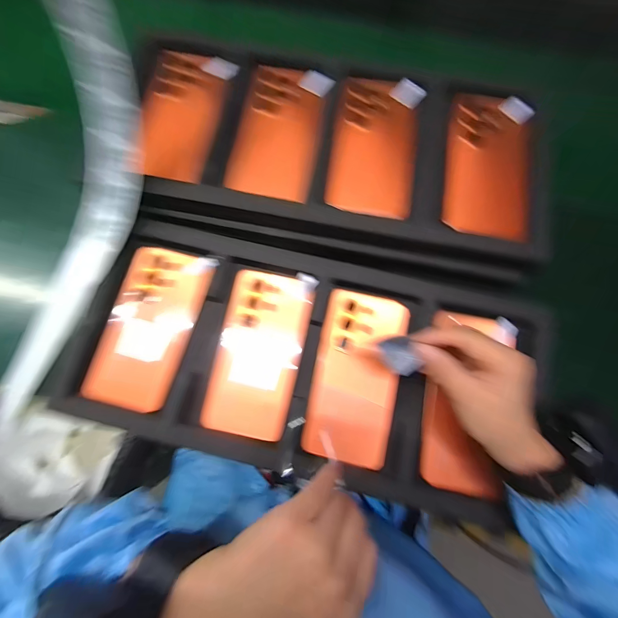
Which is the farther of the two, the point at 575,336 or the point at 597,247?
the point at 597,247

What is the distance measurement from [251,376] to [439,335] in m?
0.185

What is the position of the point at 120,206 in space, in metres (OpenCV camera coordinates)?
(-0.192, -0.104, 0.312)

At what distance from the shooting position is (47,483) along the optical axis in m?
0.504

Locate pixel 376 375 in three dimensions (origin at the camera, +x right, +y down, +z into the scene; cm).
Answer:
(6.9, 6.8, 31.4)

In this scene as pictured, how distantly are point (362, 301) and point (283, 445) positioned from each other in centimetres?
16.8

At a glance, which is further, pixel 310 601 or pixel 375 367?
pixel 375 367

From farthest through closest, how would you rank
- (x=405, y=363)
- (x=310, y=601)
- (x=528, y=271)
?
(x=528, y=271)
(x=405, y=363)
(x=310, y=601)

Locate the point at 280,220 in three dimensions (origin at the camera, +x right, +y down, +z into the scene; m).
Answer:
(-0.032, -0.102, 0.353)

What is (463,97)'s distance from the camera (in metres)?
0.351

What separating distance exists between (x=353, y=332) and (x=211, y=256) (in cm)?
17.8

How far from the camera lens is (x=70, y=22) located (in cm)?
21.5

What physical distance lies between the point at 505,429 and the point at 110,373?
36.6 centimetres

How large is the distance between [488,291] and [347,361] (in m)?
0.171

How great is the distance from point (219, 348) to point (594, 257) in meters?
0.714

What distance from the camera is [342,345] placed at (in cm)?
32.4

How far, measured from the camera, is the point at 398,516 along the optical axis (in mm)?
389

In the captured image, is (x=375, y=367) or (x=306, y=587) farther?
(x=375, y=367)

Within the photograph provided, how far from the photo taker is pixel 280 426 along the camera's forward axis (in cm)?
30.6

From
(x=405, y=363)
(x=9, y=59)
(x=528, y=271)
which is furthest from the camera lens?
(x=9, y=59)

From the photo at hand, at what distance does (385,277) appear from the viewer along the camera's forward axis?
0.367 metres

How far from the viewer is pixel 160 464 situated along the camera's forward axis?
600mm

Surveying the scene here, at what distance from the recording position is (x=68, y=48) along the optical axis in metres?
0.230
